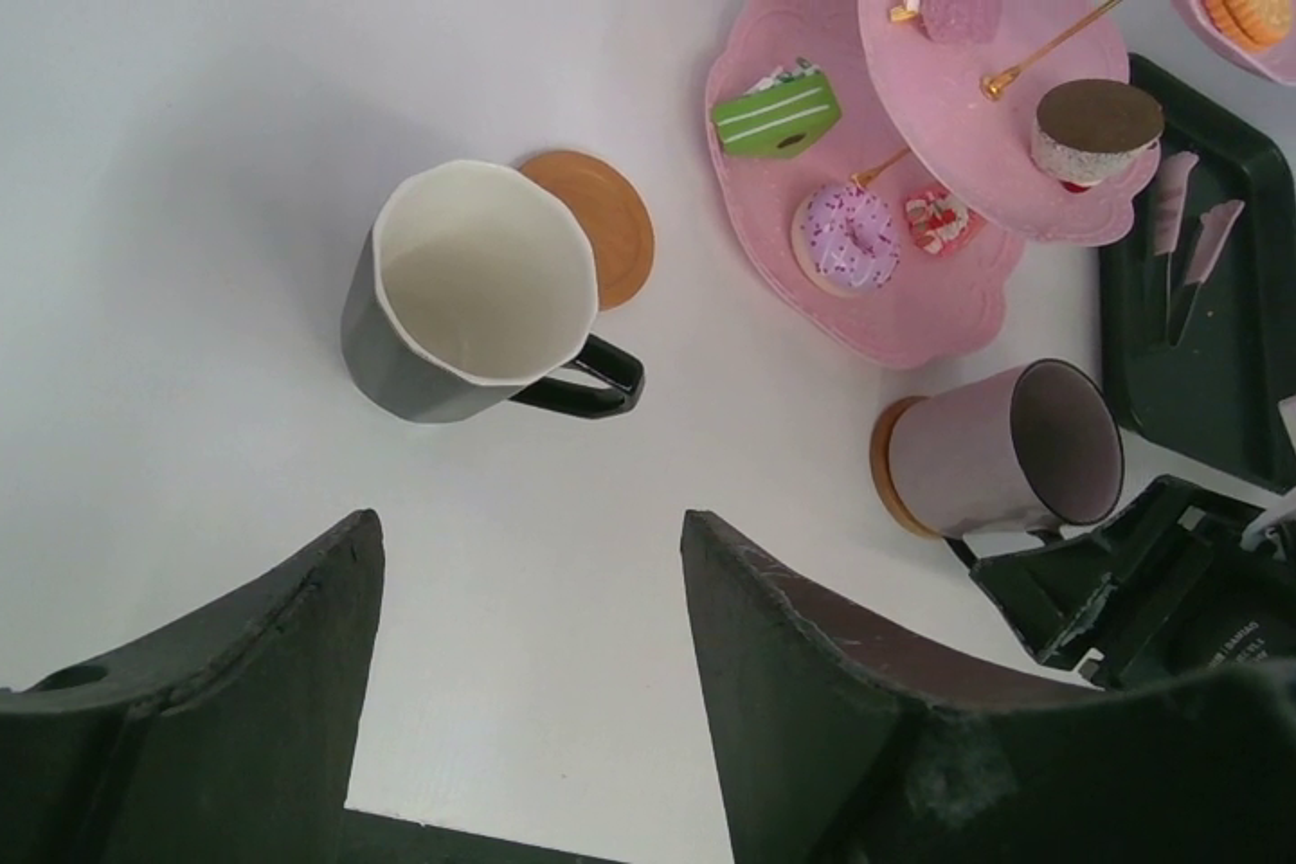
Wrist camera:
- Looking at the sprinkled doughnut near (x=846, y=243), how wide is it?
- ~0.063 metres
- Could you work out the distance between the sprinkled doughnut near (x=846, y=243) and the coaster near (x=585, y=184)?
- ~0.156 metres
